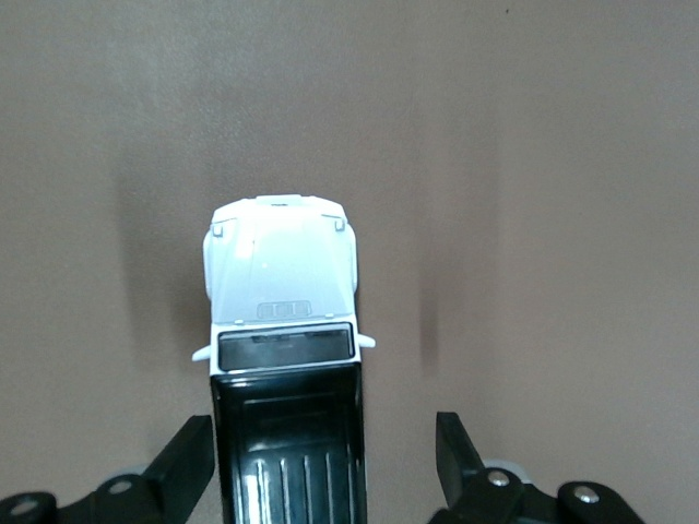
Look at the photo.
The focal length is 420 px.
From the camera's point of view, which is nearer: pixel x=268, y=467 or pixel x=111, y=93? Pixel x=268, y=467
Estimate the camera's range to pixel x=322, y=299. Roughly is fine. 134 mm
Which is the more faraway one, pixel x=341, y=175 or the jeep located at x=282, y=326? Pixel x=341, y=175
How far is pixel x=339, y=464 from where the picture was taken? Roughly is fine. 122 mm
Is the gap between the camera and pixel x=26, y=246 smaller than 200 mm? Yes
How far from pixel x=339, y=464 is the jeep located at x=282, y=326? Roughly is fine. 43 mm
